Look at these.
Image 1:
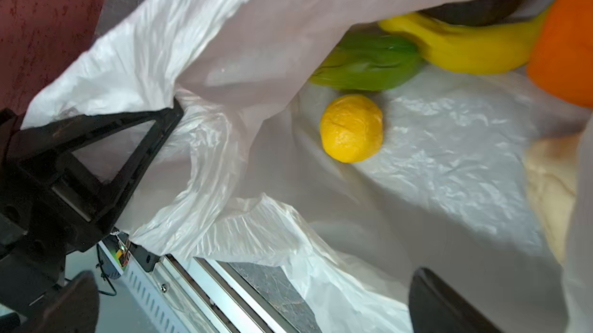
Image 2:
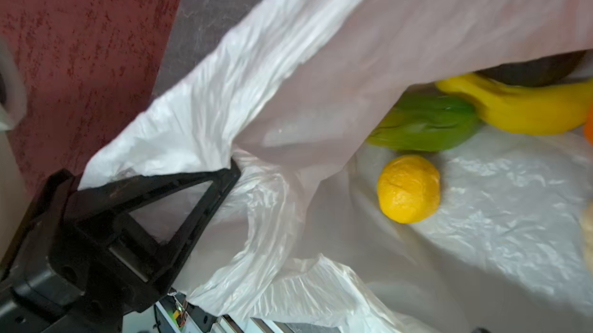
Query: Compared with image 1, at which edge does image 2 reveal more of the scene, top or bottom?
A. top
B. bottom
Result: A
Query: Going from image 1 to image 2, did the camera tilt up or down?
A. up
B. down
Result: A
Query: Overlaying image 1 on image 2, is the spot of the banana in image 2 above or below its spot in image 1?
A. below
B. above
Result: A
